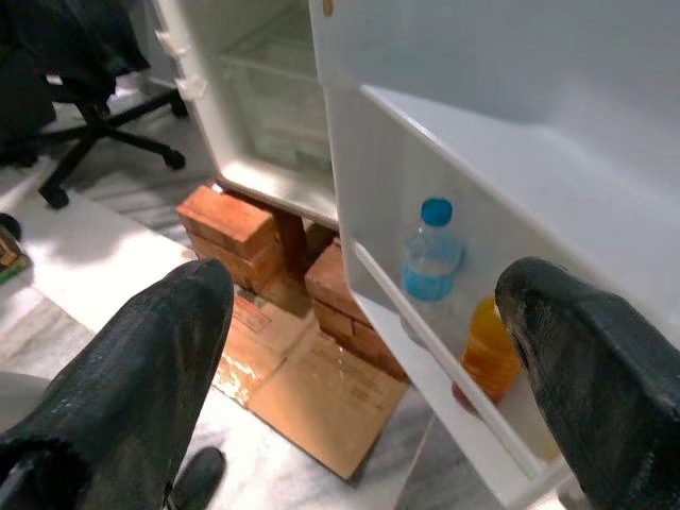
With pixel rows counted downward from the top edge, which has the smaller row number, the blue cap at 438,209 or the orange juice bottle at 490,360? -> The blue cap.
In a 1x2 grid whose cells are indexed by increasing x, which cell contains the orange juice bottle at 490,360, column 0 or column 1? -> Column 1.
